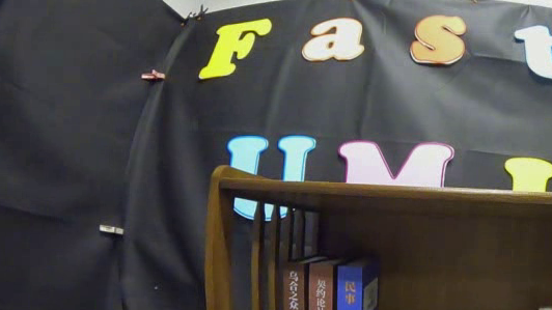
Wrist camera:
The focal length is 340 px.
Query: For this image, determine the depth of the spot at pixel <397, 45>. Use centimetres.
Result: 111.2
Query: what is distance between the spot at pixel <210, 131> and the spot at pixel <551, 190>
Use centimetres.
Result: 118.0
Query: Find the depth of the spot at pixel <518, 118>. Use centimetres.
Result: 85.9
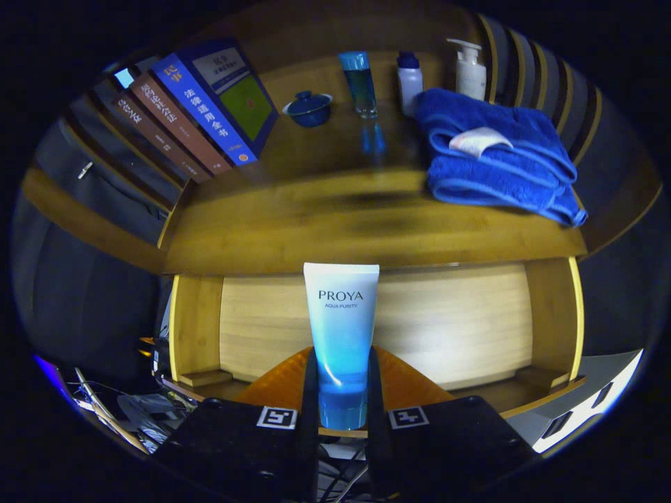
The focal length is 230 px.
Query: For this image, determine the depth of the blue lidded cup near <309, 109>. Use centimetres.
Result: 26.1
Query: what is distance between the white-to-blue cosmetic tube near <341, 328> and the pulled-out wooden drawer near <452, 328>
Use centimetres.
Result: 22.6
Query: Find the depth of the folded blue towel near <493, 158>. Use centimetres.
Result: 13.9
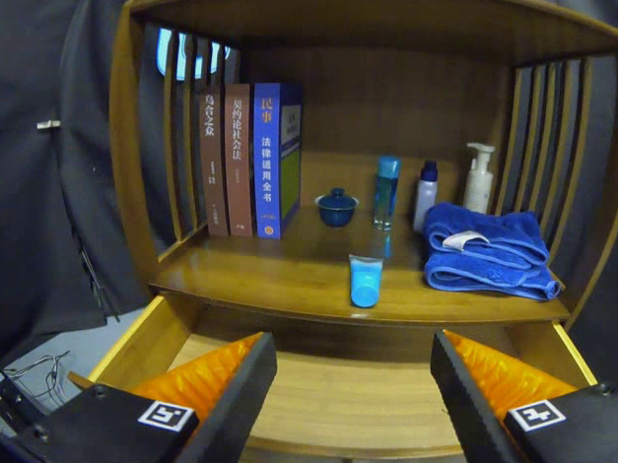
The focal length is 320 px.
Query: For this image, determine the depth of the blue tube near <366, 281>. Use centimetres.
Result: 36.1
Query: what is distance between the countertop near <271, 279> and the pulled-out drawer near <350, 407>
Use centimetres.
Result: 20.5
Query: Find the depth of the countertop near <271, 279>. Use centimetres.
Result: 39.8
